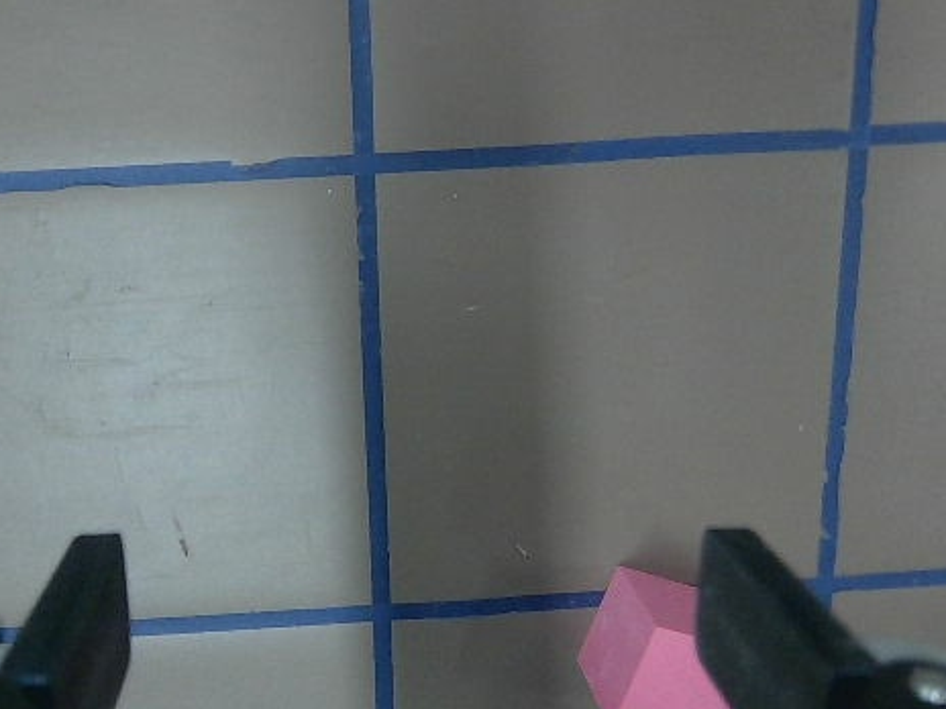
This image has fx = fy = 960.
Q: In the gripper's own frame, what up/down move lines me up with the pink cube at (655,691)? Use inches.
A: Down: 7.8in.
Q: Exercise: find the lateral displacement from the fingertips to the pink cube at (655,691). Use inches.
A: Right: 5.2in.
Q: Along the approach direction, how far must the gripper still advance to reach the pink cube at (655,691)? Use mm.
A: 266mm.
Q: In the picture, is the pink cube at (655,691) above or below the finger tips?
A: Below.
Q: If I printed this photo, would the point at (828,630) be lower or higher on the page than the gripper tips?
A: Lower.
